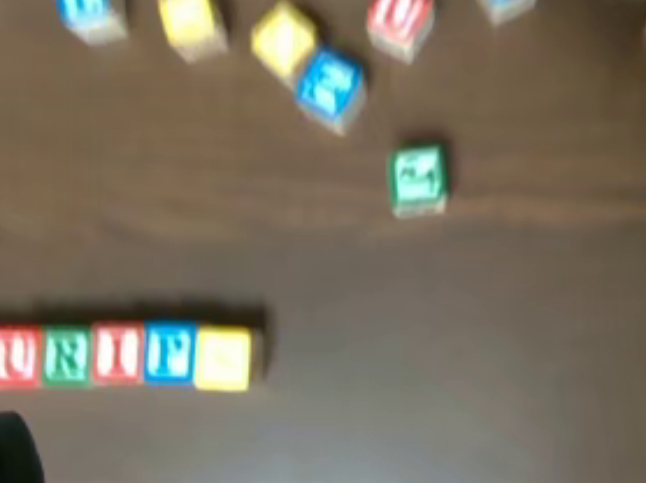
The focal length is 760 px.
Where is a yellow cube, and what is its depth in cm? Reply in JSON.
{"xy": [282, 31], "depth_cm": 44.6}
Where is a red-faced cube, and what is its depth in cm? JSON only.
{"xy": [117, 335], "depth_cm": 42.1}
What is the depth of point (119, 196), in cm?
46.8
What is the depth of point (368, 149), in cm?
45.8
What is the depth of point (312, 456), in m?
0.42
